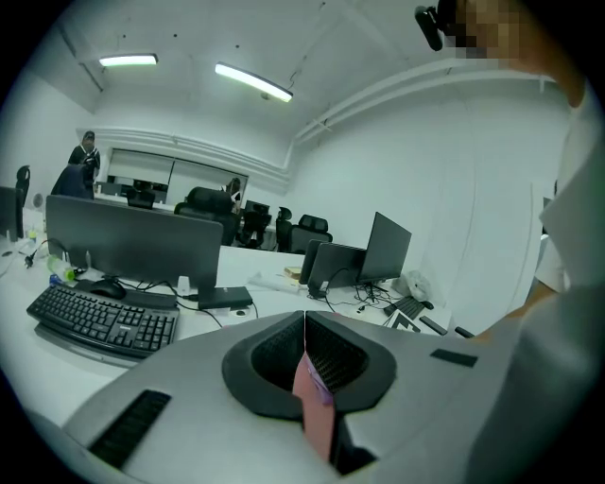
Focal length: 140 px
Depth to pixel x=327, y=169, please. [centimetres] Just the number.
234.9

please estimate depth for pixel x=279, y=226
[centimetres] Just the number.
207.9

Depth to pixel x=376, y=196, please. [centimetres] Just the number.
152.5

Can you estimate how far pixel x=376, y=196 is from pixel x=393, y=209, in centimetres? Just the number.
28.5

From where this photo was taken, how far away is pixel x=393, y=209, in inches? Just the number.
52.6

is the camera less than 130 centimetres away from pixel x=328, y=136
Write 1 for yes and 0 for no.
0

